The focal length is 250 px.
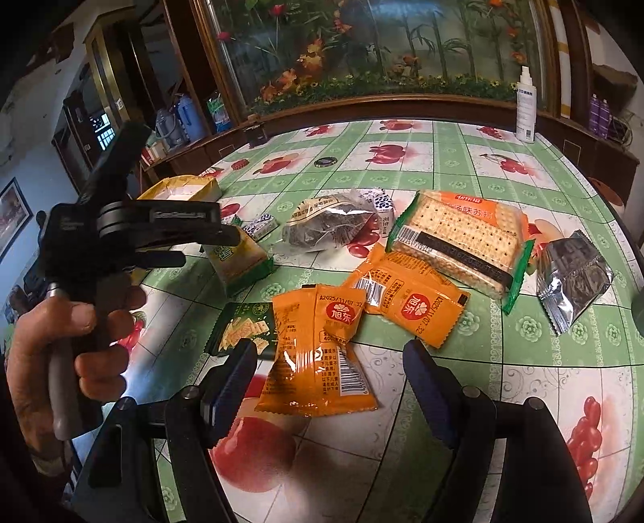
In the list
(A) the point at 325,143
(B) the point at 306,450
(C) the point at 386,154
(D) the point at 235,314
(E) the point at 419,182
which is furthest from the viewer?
(A) the point at 325,143

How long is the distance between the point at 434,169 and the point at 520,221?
158 millimetres

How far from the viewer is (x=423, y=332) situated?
13.0 centimetres

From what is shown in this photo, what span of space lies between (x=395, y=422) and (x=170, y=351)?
0.189 m

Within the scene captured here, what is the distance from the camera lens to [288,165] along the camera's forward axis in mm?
406

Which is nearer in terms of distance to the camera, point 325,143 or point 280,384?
point 280,384

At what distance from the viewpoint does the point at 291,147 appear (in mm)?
492

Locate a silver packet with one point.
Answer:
(572, 278)

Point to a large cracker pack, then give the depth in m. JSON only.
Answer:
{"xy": [459, 237], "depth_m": 0.159}

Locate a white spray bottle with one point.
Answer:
(525, 109)

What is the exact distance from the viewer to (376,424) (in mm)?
117

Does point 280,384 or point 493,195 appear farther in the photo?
point 493,195

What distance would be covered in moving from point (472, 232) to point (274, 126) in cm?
139.1

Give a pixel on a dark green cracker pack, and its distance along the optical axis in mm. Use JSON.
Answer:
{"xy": [242, 330], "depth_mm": 171}

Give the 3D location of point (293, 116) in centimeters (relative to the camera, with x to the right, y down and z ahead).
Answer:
(-18.7, -86.8, 112.5)

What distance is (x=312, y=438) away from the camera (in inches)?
4.67

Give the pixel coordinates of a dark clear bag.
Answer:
(330, 229)

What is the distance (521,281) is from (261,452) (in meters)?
0.199

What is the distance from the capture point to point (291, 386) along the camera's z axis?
0.430 feet

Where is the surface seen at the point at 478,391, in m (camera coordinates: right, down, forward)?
(0.054, 0.041, 0.070)

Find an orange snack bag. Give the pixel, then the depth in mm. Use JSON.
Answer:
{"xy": [314, 362], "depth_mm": 132}

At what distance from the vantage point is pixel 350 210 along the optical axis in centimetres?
19.4

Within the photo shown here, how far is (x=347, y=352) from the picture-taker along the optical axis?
14.0 centimetres
